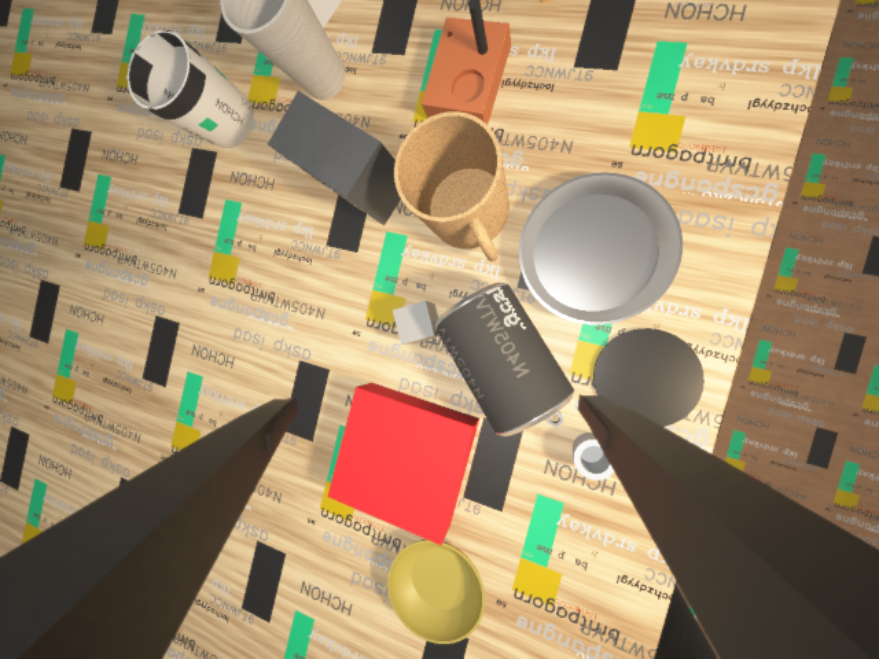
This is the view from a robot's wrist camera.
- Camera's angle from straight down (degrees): 14
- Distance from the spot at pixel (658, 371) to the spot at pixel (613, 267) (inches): 4
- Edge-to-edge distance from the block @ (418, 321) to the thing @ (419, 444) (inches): 2
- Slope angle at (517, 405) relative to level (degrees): 8
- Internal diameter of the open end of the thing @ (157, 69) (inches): 3
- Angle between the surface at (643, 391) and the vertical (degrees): 90
